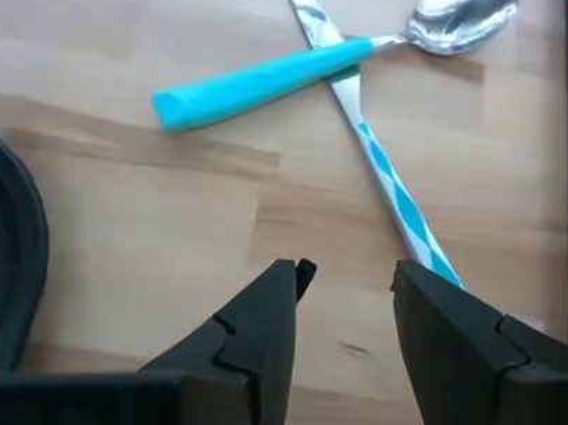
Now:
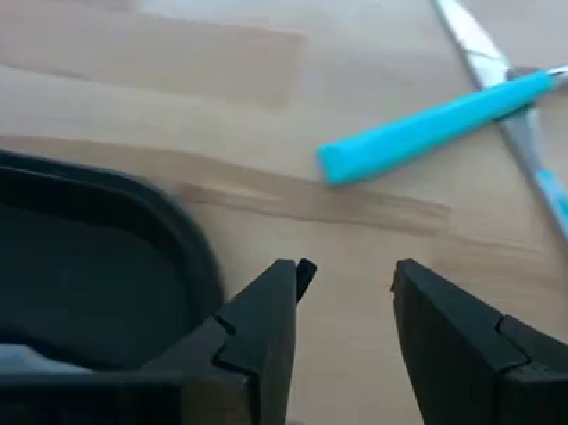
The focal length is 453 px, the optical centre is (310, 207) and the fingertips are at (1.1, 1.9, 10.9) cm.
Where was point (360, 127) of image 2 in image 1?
[197, 78]
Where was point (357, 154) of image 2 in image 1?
[193, 103]
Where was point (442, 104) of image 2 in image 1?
[276, 60]
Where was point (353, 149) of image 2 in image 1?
[189, 98]
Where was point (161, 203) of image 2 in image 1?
out of view
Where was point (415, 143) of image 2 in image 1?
[250, 95]
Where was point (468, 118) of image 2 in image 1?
[300, 75]
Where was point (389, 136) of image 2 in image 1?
[222, 86]
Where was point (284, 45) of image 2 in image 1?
[130, 1]
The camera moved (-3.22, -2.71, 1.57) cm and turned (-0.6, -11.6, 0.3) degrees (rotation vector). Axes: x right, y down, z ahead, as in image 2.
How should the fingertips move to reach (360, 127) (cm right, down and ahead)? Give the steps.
Same point in image 1: (197, 78)
Lens distortion: small
Without the rotation = (197, 78) rotated by (0.6, 11.6, -0.3) degrees = (290, 77)
Disparity in x = 290 - 360 = -70 px
Pixels from centre = 290 - 310 = -20 px
Depth = (focal length * move right - pixels from centre * move ahead) / disparity = (453 * (-3.22) - (-20) * 1.57) / (-70) = (-1458.66 - (-31.4)) / (-70) = -1427.26 / (-70) = 20.4 cm
Right of the camera = (x - centre x) * depth / focal length = (360 - 310) * 20.4 / 453 = 2.3 cm
Down from the camera = (y - centre y) * depth / focal length = (127 - 207) * 20.4 / 453 = -3.6 cm
From the fingertips = (right, down, depth) - fingertips = (2.3, -3.6, 20.4) - (1.1, 1.9, 10.9) = (1.2, -5.5, 9.5) cm
Would the fingertips close on that exact spot? no
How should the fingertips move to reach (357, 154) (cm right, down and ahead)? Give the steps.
Same point in image 1: (193, 103)
Lens distortion: small
Without the rotation = (193, 103) rotated by (0.6, 11.6, -0.3) degrees = (287, 102)
Disparity in x = 287 - 357 = -70 px
Pixels from centre = 287 - 310 = -23 px
Depth = (focal length * move right - pixels from centre * move ahead) / disparity = (453 * (-3.22) - (-23) * 1.57) / (-70) = (-1458.66 - (-36.11)) / (-70) = -1422.55 / (-70) = 20.3 cm
Right of the camera = (x - centre x) * depth / focal length = (357 - 310) * 20.3 / 453 = 2.1 cm
Down from the camera = (y - centre y) * depth / focal length = (154 - 207) * 20.3 / 453 = -2.4 cm
From the fingertips = (right, down, depth) - fingertips = (2.1, -2.4, 20.3) - (1.1, 1.9, 10.9) = (1.0, -4.3, 9.4) cm
Would the fingertips close on that exact spot? no
